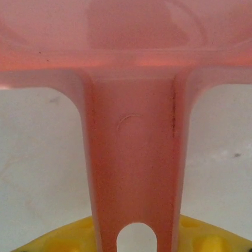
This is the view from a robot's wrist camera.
depth at the pink dustpan at (134,147) ... 0.06 meters.
left-right and up-down from the gripper axis to the pink dustpan at (134,147) ... 0.00 meters left and 0.04 meters up.
